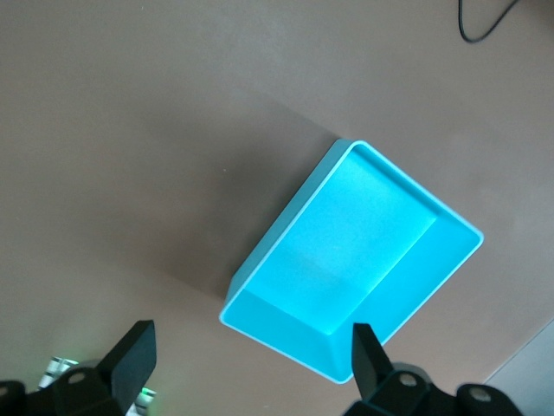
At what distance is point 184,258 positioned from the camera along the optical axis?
0.56m

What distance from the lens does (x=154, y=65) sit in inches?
17.97

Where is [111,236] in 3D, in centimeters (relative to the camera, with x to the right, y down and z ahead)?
(-27.0, 4.3, 53.6)

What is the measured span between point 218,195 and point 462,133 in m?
0.39

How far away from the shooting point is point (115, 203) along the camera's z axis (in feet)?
1.70

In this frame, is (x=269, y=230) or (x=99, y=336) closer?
(x=269, y=230)

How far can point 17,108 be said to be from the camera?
0.47 m

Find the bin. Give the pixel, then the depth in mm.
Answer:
[355, 261], 575 mm

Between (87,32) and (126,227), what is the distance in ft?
0.92

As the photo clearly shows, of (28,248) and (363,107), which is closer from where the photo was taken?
(363,107)

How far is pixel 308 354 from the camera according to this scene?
0.54m

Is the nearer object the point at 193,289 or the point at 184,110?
the point at 184,110

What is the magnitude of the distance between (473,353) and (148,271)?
64.4cm

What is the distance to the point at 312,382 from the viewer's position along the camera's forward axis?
665 mm

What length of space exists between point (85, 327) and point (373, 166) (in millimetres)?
569

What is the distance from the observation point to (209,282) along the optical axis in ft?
1.89

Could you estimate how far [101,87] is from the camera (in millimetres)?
462

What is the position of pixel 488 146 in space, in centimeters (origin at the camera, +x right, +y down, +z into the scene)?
(32.9, -10.0, 52.2)
